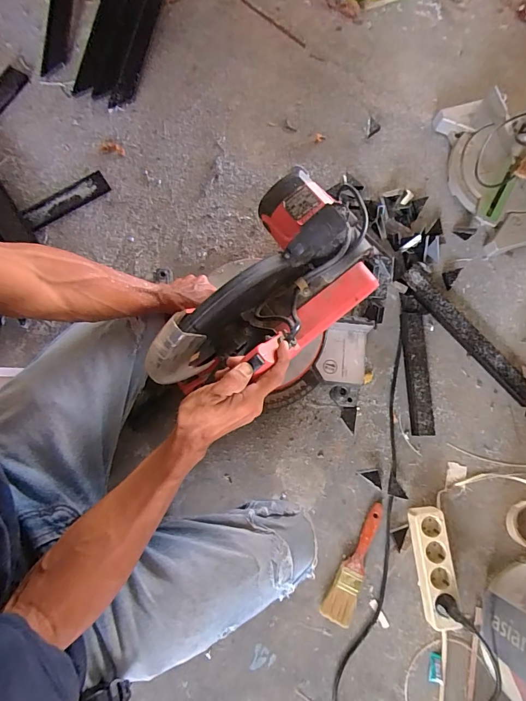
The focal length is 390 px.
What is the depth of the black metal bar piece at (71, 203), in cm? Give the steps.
Edges: (27, 222), (105, 179)
True size across the line of sight ~ 19.8 cm
Apparent size = sqrt((105 - 27)**2 + (222 - 179)**2) = 89 px
Distance from the camera = focal length * true size / apparent size = 390 * 19.8 / 89 = 86.8 cm
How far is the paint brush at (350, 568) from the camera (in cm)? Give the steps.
Edges: (377, 501), (337, 625)
True size across the line of sight ~ 25.0 cm
Apparent size = sqrt((377 - 337)**2 + (625 - 501)**2) = 130 px
Distance from the camera = focal length * true size / apparent size = 390 * 25.0 / 130 = 75.0 cm
